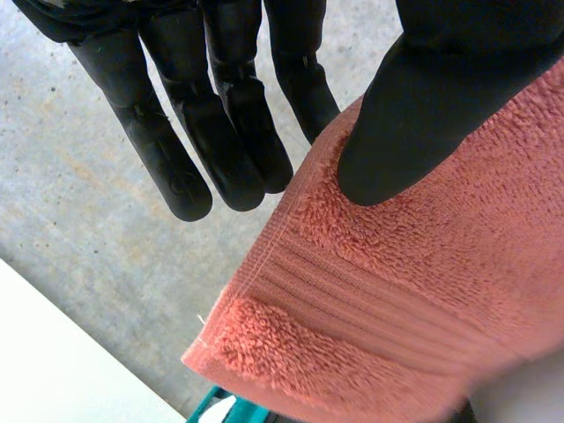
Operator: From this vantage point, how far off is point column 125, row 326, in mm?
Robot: 673 mm
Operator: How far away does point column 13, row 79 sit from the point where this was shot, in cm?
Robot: 65 cm
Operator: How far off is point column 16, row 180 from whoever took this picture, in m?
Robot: 0.65 m
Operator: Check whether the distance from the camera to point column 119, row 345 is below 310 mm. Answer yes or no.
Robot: no
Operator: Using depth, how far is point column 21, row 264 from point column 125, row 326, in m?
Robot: 0.23 m
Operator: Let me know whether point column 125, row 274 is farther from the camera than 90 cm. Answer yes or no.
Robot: no
